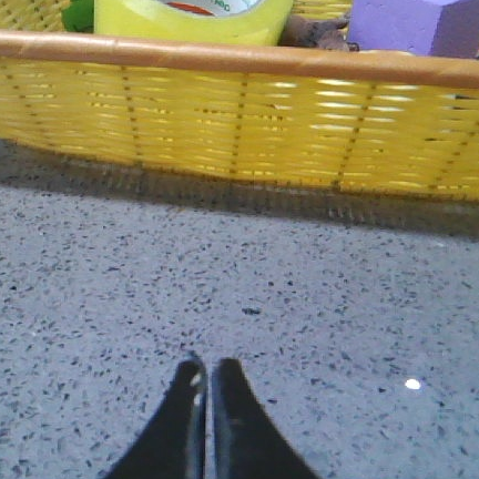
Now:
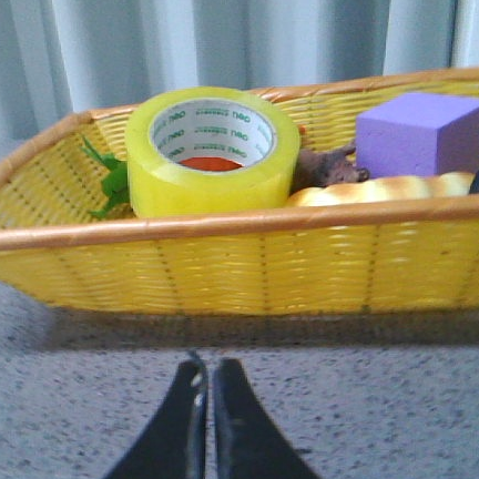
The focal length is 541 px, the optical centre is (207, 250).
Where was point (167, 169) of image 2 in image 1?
[142, 1]
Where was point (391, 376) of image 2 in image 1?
[350, 253]
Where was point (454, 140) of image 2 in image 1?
[455, 23]
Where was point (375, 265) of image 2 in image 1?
[358, 134]
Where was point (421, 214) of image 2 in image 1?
[427, 74]
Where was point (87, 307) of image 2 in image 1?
[33, 143]
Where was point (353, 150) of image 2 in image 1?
[345, 23]
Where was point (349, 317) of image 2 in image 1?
[316, 193]
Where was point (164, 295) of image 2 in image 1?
[123, 140]
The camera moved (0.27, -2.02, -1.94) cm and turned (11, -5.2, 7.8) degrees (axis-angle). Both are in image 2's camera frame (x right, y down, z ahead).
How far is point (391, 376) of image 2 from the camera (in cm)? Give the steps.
Same point in image 1: (350, 253)
Lens distortion: small
With the camera's turn undone = (350, 253) rotated by (-11, 5.2, -7.8) degrees = (413, 336)
Disparity in y = 336 - 376 = -40 px
Pixels from centre = 336 - 250 = 86 px
Depth = (focal length × move down - pixels from centre × move ahead) / disparity = (541 × (-2.02) - 86 × (-1.94)) / (-40) = (-1092.82 - (-166.84)) / (-40) = -925.98 / (-40) = 23.1 cm
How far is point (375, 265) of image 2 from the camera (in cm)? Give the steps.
Same point in image 1: (358, 134)
Lens distortion: small
With the camera's turn undone = (358, 134) rotated by (-11, 5.2, -7.8) degrees = (397, 215)
Disparity in y = 215 - 265 = -50 px
Pixels from centre = 215 - 250 = -35 px
Depth = (focal length × move down - pixels from centre × move ahead) / disparity = (541 × (-2.02) - (-35) × (-1.94)) / (-50) = (-1092.82 - 67.9) / (-50) = -1160.72 / (-50) = 23.2 cm
